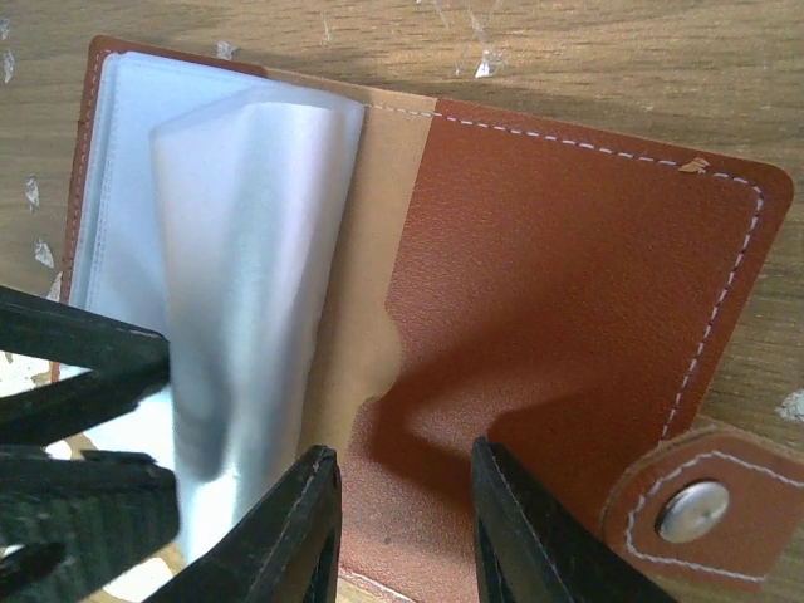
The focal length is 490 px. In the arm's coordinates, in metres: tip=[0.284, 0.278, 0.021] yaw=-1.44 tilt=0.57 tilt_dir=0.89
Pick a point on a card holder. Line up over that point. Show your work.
Card holder: pixel (553, 277)
Where the gripper would land: (418, 461)
Error right in the picture: about 0.027 m
Error up in the picture: about 0.038 m
Picture right, in the arm's axes = (cos(yaw), sin(yaw)) = (cos(-1.44), sin(-1.44)) = (0.130, -0.991)
Picture up, in the arm's axes = (-sin(yaw), cos(yaw)) = (0.991, 0.130)
Move = error right * picture right + error up * picture up = 0.027 * (0.130, -0.991) + 0.038 * (0.991, 0.130) = (0.041, -0.022) m
New position = tip + move = (0.284, 0.278) + (0.041, -0.022) = (0.325, 0.256) m
Length of the move = sqrt(0.041^2 + (-0.022)^2) = 0.047 m
Lined up before the move (within 0.02 m)? 0.047 >= 0.02, so no
